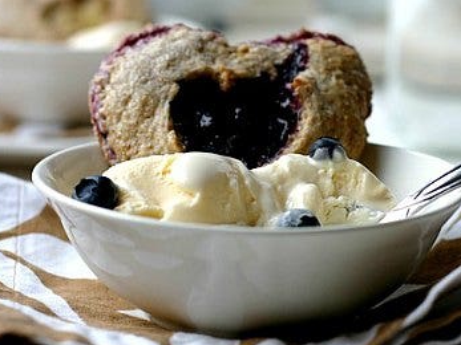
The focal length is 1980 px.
Input: How long is the bowl rim at pixel 226,230 physically? Answer in centimeters.
Output: 13.3 cm or so.
Input: How long do you think the blueberry at pixel 96,191 is? Answer in centimeters.
Output: About 1.4 cm, I think.
Input: how long is the golden brown pastry crust at pixel 206,52 actually, not in the image
Answer in centimeters.
Output: That's around 9.9 cm.
Input: What distance separates the purple fruit filling oozing at pixel 239,113 from the bowl rim at pixel 226,230? Answer in centimeters.
Output: ~11.3 cm
